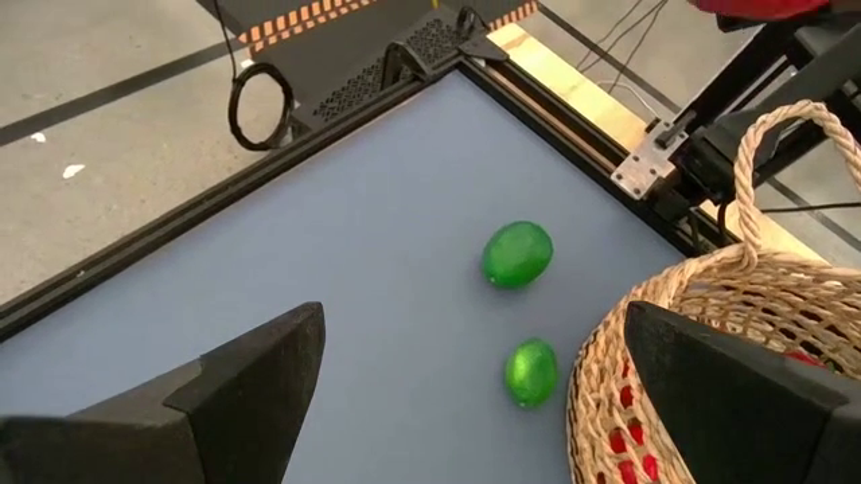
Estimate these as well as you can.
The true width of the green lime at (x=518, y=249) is 8.3 centimeters.
